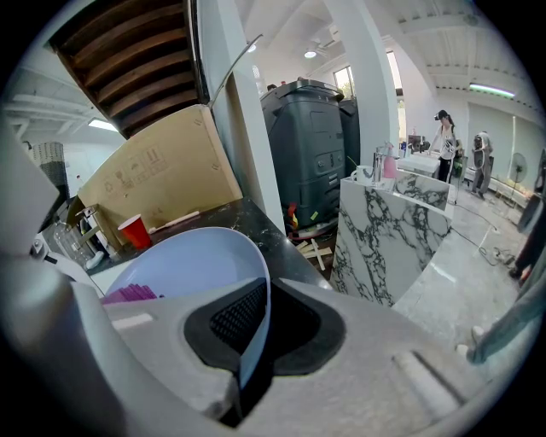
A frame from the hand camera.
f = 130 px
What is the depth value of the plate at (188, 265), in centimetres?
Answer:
17.7 cm
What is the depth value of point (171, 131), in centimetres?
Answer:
23.4 cm
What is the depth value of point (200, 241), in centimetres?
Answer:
18.7 cm
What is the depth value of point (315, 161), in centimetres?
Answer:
72.7 cm
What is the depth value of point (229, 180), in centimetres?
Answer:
37.5 cm
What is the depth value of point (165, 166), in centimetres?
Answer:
27.1 cm
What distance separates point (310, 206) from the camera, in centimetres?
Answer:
84.1 cm
